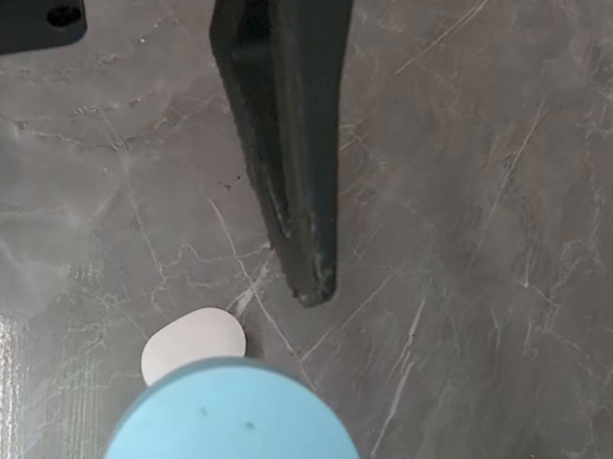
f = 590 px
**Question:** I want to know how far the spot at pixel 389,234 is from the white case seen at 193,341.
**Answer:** 5.8 in

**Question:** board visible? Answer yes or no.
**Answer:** no

